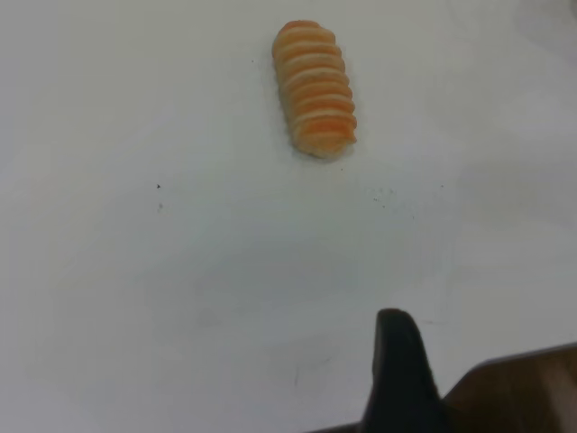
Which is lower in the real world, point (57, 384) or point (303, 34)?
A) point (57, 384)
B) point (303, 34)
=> A
